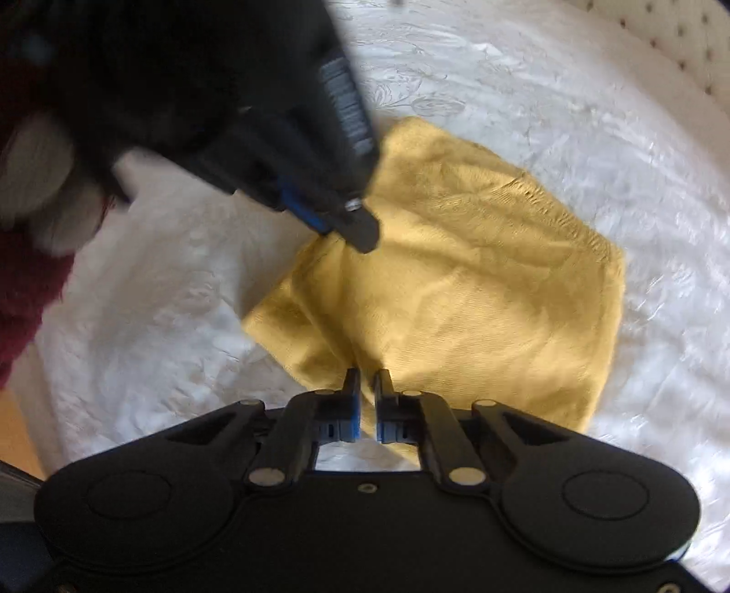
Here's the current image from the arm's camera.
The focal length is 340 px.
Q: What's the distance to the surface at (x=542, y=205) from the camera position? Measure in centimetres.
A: 23.4 centimetres
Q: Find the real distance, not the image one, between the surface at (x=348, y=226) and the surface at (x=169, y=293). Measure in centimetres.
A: 14.0 centimetres
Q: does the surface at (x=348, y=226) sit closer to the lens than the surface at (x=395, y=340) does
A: Yep
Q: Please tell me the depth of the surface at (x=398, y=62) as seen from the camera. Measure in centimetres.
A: 37.9 centimetres
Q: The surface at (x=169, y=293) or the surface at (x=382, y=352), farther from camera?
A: The surface at (x=169, y=293)
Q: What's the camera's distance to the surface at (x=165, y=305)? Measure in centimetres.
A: 19.5 centimetres
